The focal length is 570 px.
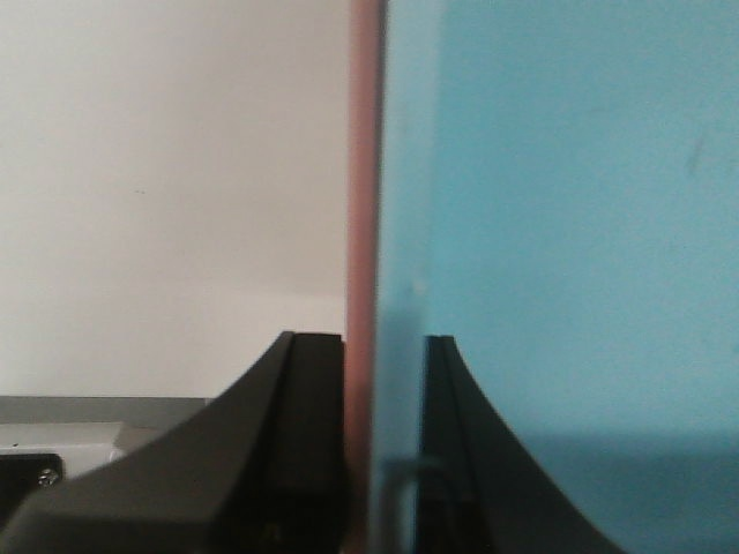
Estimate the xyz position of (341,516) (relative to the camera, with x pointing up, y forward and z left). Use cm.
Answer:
(-3.6, 7.7, 0.2)

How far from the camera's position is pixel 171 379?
0.944ft

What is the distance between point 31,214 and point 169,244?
6.2 cm

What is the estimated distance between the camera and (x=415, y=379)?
81 mm

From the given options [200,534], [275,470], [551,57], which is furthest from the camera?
[551,57]

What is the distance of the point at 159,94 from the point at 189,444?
21.0 cm

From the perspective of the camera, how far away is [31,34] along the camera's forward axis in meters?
0.242

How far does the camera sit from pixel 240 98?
25.6 cm

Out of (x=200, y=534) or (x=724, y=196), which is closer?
(x=200, y=534)

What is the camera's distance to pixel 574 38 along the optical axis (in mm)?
183

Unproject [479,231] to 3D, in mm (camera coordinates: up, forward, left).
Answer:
(7, 197, -43)

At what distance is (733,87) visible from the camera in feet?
0.552

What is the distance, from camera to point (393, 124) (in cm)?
8.3

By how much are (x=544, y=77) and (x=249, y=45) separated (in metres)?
0.126

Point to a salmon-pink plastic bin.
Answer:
[366,174]

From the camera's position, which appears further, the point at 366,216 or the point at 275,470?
the point at 366,216

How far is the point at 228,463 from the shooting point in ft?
0.228

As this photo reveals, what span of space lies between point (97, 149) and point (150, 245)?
0.049 metres
